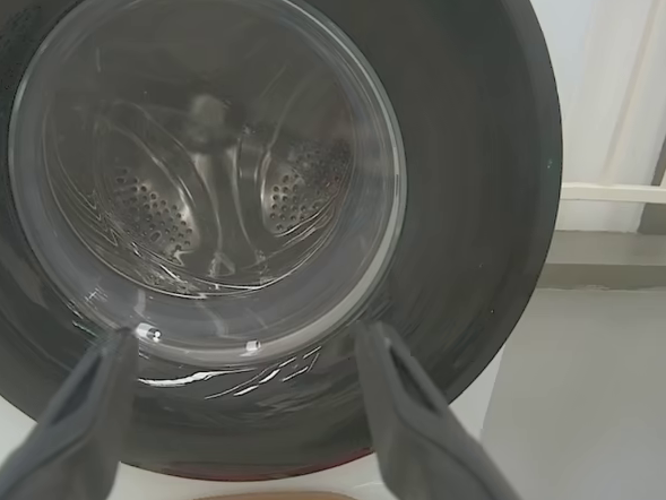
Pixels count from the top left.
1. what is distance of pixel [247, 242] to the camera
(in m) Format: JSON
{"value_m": 0.506}
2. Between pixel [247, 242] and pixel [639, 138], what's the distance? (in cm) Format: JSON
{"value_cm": 153.9}
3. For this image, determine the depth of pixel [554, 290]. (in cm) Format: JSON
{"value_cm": 150.0}
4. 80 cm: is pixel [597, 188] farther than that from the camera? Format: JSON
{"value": true}
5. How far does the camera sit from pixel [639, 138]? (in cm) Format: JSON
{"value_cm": 168.0}
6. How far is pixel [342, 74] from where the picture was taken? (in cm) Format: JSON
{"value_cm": 42.5}
